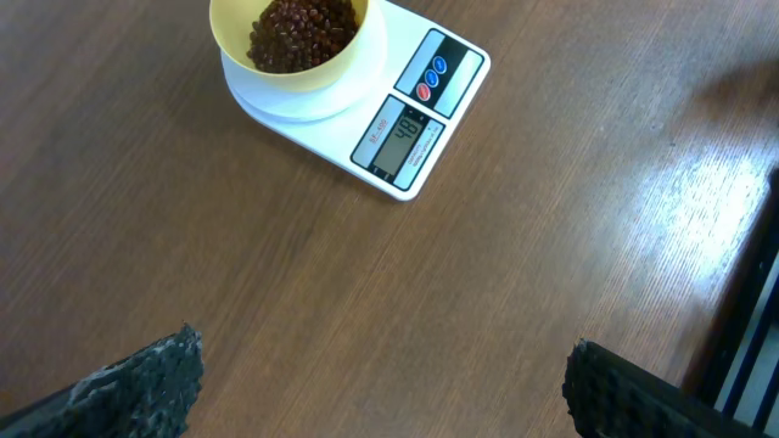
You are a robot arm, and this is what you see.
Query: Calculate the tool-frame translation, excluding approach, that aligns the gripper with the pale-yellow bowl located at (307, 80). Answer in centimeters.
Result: It's 6.0 centimeters left and 3.6 centimeters up in the gripper's frame.
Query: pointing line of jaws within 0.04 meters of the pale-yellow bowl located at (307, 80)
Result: nope
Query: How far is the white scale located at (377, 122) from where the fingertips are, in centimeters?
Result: Close to 26.3 centimeters.
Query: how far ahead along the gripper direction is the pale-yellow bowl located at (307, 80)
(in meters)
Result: 0.233 meters along the approach axis.
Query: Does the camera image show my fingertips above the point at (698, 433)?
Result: Yep.
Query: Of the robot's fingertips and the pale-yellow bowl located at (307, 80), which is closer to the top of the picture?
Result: The pale-yellow bowl located at (307, 80) is nearer the top of the picture than the robot's fingertips.
